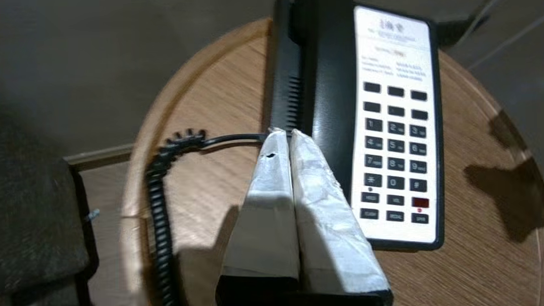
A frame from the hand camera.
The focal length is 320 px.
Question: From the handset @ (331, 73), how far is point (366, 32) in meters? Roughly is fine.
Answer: Approx. 0.08 metres

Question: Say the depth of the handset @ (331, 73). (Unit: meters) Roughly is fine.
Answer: Approx. 0.23 metres

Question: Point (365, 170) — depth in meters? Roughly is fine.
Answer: Approx. 0.26 metres

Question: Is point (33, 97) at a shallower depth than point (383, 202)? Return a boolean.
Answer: False

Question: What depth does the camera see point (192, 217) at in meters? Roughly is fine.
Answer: Approx. 0.26 metres

